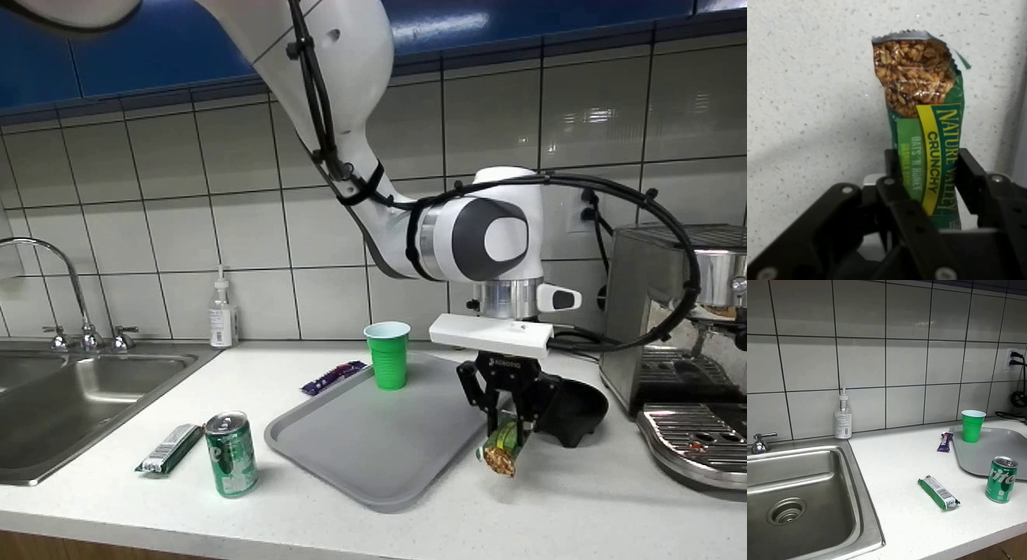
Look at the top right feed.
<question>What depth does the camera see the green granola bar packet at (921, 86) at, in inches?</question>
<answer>5.7</answer>
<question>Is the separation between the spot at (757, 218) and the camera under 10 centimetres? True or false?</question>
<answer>false</answer>
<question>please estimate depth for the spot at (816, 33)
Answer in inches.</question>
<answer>7.7</answer>
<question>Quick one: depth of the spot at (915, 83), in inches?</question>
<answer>5.7</answer>
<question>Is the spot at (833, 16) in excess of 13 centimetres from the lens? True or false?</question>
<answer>true</answer>
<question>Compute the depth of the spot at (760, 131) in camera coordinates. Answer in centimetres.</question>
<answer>21.6</answer>
